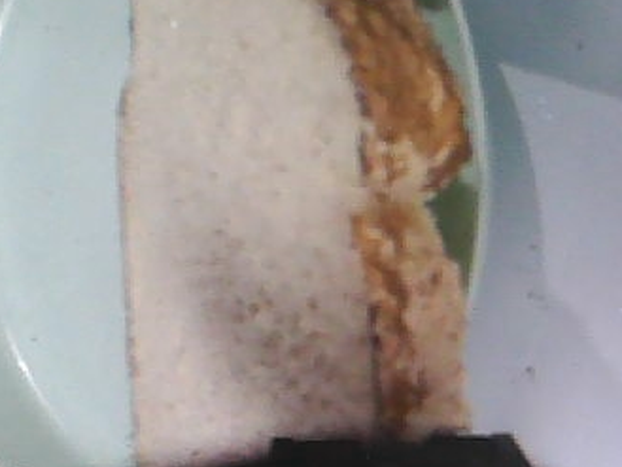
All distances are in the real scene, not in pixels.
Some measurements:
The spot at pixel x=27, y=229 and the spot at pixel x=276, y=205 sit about 6.3 inches from each other.
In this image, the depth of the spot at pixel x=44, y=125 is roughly 10.5 inches.
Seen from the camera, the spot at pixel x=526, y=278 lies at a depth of 7.4 inches.
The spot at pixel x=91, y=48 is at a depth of 10.0 inches.
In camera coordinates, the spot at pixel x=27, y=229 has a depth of 10.8 inches.
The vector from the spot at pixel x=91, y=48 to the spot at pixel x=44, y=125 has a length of 1.1 inches.
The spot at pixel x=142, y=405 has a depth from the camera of 6.7 inches.
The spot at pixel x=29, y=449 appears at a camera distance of 10.4 inches.
